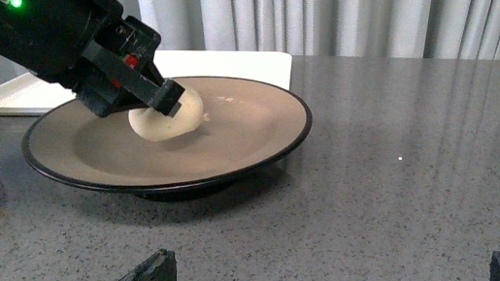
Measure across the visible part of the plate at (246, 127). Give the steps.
Physical span ~ 20.9 cm
Opposite edges: (35, 170), (310, 110)
Span in pixels = sqrt((310 - 35)**2 + (170 - 110)**2) = 281 px
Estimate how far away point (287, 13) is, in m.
0.664
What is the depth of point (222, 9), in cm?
66.9
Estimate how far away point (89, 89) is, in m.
0.262
